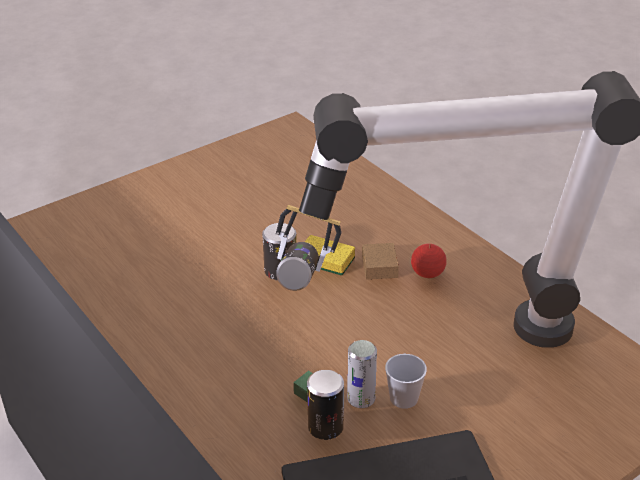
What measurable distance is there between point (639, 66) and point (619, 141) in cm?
285.6

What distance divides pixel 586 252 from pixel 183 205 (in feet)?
4.976

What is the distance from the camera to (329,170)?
5.758 ft

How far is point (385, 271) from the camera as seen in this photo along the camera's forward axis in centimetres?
211.3

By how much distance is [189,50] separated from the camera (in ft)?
14.670

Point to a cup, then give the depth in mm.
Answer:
[405,379], 1847 mm

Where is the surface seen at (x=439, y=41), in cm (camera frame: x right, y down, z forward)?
(56.2, -93.4, 452.3)

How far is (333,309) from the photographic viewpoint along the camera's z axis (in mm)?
2046

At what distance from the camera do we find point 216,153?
100.27 inches

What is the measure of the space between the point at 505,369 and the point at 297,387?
41.6cm

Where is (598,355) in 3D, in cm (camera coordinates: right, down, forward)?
(55.9, 23.2, 192.8)

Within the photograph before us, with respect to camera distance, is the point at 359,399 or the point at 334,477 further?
the point at 359,399

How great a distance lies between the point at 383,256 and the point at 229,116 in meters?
1.994

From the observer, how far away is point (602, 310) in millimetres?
2999

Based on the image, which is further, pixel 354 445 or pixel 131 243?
pixel 131 243

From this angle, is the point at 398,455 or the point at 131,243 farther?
the point at 131,243

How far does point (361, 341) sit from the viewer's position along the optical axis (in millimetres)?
1772

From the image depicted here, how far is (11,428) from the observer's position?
263.5 cm
